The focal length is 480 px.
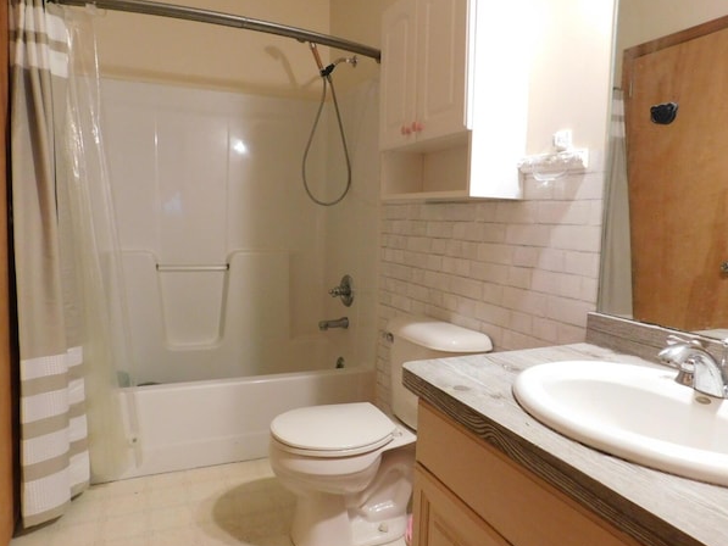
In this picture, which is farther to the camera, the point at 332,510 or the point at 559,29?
the point at 332,510

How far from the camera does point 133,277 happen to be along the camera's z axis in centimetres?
252

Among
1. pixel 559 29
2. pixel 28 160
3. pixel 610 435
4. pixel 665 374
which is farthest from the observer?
pixel 28 160

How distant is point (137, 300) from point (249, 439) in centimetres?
101

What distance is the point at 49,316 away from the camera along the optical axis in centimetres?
156

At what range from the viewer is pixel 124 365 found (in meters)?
1.88

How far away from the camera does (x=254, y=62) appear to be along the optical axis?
8.82ft

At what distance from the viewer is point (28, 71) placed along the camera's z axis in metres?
1.50

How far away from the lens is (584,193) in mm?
1196

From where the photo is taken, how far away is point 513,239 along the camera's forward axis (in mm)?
1424

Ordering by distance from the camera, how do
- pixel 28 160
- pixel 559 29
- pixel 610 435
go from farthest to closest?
pixel 28 160
pixel 559 29
pixel 610 435

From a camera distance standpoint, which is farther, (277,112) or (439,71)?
(277,112)

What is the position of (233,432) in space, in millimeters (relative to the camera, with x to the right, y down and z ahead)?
(-561, 683, 2058)

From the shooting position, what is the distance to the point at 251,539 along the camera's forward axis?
5.29 feet

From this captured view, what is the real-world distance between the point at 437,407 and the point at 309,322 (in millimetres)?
2094

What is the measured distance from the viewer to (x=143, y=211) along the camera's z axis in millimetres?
2547

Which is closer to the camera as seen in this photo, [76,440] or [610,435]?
[610,435]

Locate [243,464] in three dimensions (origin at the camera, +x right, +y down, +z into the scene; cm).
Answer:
(-52, 83, 206)

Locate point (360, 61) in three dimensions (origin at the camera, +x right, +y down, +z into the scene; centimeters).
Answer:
(-2, -107, 239)

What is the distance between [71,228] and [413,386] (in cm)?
137

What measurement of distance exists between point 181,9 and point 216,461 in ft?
5.87

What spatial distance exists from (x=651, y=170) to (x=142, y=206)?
2.35 m

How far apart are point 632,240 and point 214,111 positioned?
88.8 inches
